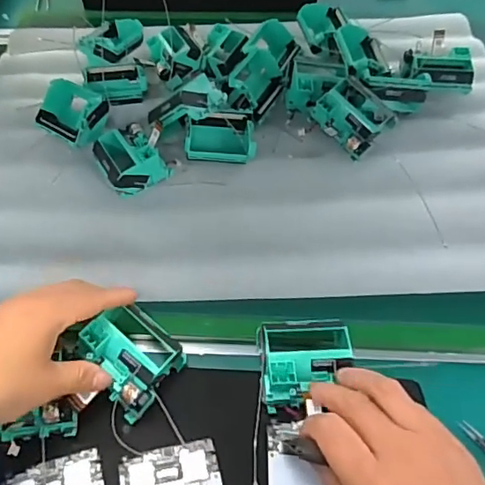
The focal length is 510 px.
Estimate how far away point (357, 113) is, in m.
0.490
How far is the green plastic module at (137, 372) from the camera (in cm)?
37.6
